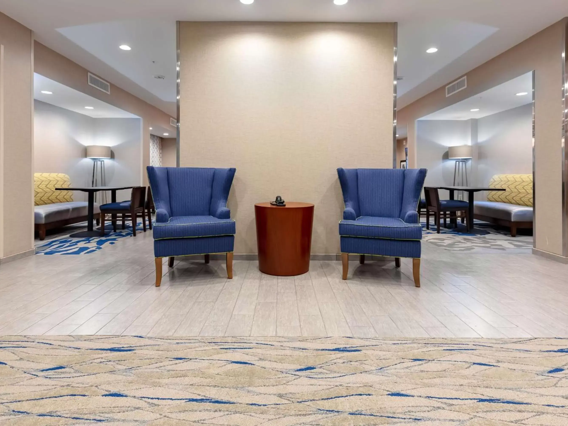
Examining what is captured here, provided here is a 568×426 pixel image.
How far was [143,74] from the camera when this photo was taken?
6.77m

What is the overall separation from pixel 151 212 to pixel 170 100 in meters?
3.10

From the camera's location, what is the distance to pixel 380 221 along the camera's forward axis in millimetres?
3547

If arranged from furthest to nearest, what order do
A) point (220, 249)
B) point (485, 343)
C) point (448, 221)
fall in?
point (448, 221) → point (220, 249) → point (485, 343)

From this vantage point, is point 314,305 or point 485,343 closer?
point 485,343

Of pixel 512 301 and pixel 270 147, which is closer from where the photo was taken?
pixel 512 301

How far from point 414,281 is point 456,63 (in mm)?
4377

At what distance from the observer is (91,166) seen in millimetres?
9217

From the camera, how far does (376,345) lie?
2046 millimetres

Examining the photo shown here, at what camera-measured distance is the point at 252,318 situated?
2.49 meters

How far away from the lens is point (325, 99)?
436 centimetres

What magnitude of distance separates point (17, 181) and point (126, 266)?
1745 mm

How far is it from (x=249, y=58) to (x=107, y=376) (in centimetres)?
372

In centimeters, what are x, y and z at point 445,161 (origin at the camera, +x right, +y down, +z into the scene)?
(437, -138, 992)

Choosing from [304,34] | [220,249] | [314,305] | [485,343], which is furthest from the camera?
[304,34]

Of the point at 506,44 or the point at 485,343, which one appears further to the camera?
the point at 506,44

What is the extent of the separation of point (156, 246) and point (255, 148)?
5.61 feet

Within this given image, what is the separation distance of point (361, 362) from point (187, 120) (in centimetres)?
345

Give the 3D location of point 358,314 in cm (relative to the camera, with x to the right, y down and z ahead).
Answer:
(52, 71, 258)

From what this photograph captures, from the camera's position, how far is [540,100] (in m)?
4.60

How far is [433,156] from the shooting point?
984cm

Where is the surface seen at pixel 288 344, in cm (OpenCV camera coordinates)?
(3, 74, 205)

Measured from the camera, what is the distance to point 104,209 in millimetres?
6346
